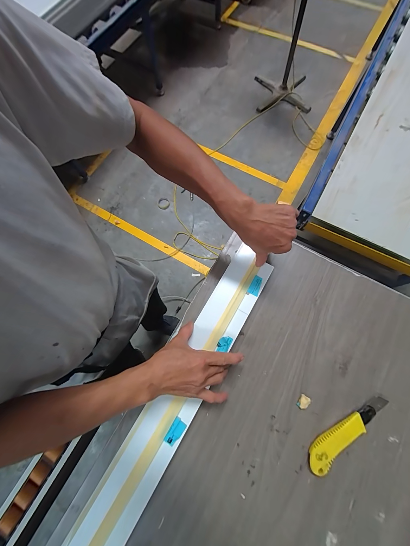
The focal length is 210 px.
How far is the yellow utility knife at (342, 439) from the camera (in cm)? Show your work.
Edges: (379, 396), (310, 470)
Actual size parallel to the image plane ≈ 17.5 cm
Size in pixels = √((379 − 310)² + (470 − 396)²) = 101 px
Depth = focal length × actual size ÷ size in pixels = 210 × 17.5 ÷ 101 = 36.4 cm
